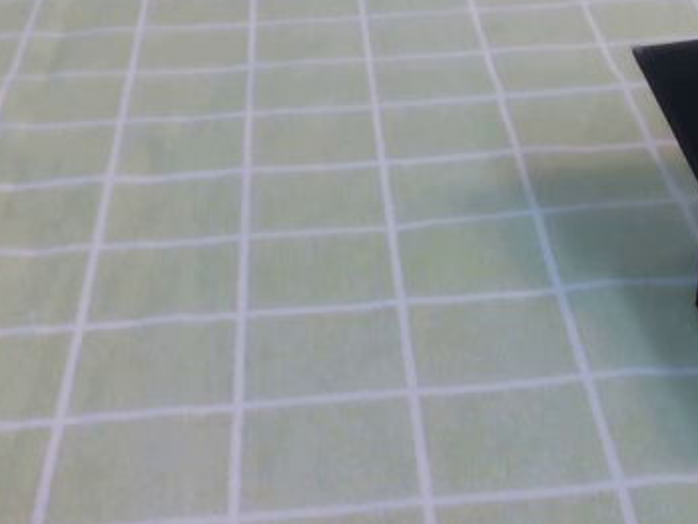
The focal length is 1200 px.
90 cm: is point (x=467, y=128) farther than that from the camera? Format: JSON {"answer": false}
I need the depth offset of point (x=154, y=90) relative to point (x=379, y=495), please. Give it in centimetres. Format: JSON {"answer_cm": 18.1}
Point (x=202, y=82) or point (x=575, y=431), which one's closer? Format: JSON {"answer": "point (x=575, y=431)"}
the depth at point (x=150, y=82) in centimetres? Format: JSON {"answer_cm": 48.8}
Point (x=645, y=156) — depth in centimetres? Format: JSON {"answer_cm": 41.9}
Estimate, in the real 3D scene, the distance from point (x=379, y=495) to point (x=467, y=128). Give it in centimetres. Format: JSON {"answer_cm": 18.3}
What distance separates point (x=154, y=90) from point (x=645, y=156) in centimetres? Format: JSON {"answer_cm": 19.4}
